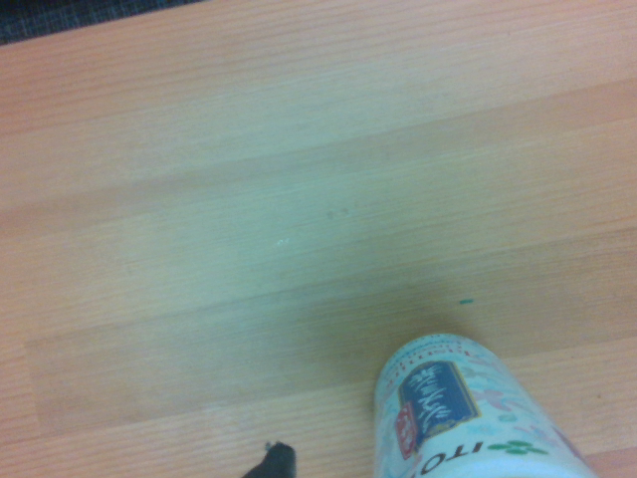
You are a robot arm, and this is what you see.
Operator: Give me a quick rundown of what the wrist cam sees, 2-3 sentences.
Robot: The view looks down at a light wood-grain surface that is mostly empty. A pale printed cylindrical container with a dark blue label pokes in from the bottom edge, right of center, and a small dark tip shows at the bottom to its left. A strip of dark textured material is visible in the top left corner.
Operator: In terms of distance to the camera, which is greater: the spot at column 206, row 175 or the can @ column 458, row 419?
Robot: the spot at column 206, row 175
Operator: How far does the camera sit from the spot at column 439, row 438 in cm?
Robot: 15.1 cm
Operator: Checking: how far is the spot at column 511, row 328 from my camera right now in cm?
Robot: 24.1 cm
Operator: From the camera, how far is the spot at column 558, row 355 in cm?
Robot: 24.0 cm
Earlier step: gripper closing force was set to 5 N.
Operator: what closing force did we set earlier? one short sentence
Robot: The gripper closing force was set to 5 N.
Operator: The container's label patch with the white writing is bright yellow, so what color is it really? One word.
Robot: Blue
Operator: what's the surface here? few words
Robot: Light wood-grain surface
